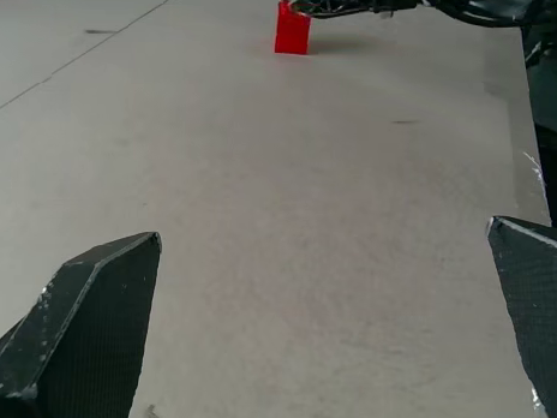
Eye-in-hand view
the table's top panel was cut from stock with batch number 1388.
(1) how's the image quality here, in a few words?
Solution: a bit soft and grainy
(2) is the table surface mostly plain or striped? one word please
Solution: plain
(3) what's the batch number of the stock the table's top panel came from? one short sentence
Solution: the top panel came from batch number 1388.
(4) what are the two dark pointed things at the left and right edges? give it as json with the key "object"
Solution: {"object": "gripper fingers"}
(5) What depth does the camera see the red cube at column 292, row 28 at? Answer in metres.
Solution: 0.434 meters
